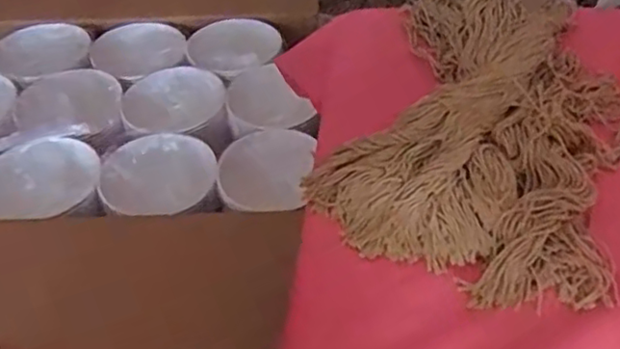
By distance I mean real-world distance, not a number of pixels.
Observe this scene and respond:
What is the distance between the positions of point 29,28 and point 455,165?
988 millimetres

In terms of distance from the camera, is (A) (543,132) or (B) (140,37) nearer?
(A) (543,132)

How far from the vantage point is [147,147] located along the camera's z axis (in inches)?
39.56

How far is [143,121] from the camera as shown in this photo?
3.508ft

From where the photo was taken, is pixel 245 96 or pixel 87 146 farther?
pixel 245 96

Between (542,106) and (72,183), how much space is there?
70.7 centimetres

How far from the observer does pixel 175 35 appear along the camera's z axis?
1.204 m

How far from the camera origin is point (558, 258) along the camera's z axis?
438 millimetres

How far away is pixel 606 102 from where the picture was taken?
21.92 inches

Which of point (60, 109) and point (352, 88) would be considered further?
point (60, 109)

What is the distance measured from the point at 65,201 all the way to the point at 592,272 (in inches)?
29.50

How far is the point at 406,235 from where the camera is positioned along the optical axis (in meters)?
0.465

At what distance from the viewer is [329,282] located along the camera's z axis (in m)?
0.459

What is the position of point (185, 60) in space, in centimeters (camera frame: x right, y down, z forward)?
(-22.0, -20.3, 115.4)

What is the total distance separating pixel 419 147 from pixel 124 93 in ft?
2.241

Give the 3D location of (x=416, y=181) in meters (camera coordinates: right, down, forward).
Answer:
(0.078, 0.005, 0.475)

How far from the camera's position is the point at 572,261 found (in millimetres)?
437

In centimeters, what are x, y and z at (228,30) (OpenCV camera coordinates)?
(-14.7, -26.1, 117.1)

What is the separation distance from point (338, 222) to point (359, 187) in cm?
3.1

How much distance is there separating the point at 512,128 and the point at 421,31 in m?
0.189

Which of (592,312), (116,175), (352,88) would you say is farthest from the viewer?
(116,175)

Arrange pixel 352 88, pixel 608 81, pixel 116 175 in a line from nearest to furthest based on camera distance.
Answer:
pixel 608 81
pixel 352 88
pixel 116 175

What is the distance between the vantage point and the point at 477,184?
1.516 feet
